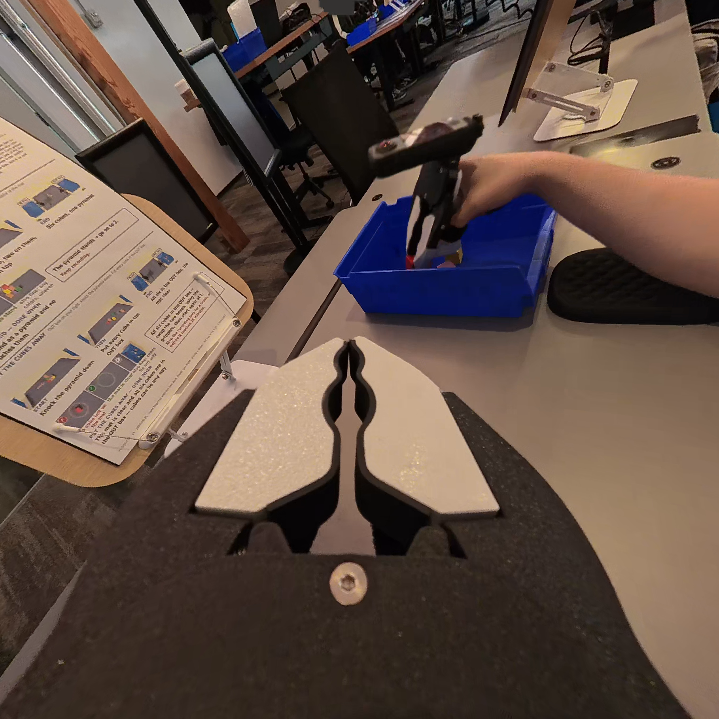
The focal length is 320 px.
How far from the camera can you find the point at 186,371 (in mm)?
434

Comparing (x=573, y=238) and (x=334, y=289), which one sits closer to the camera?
(x=573, y=238)

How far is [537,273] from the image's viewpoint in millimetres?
421

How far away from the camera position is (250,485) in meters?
0.067

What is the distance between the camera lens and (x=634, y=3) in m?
1.039

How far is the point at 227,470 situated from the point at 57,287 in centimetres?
44.8

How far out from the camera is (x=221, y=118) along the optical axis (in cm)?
79.3

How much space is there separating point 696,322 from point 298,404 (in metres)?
0.468

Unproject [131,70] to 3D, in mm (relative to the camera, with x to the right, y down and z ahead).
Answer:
(-2724, -3445, 3759)

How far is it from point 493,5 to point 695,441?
23.723 feet

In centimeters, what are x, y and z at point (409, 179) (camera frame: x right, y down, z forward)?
(14.7, -53.0, 94.7)

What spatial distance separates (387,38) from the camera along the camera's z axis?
3852mm

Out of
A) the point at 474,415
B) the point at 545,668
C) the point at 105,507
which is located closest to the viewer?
the point at 545,668

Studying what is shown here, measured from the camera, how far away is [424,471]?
0.237 feet

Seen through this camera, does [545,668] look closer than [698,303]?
Yes

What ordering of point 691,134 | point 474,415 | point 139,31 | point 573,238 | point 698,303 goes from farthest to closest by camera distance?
point 139,31, point 691,134, point 573,238, point 698,303, point 474,415

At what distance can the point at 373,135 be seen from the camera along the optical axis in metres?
1.312

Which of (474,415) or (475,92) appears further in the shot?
(475,92)

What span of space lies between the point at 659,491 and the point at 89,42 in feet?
11.324

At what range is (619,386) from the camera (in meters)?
0.348

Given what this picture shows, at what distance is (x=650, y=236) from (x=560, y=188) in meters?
0.101

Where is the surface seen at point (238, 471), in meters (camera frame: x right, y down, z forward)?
(-0.027, 0.025, 0.070)

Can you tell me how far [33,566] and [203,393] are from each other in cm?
117.0
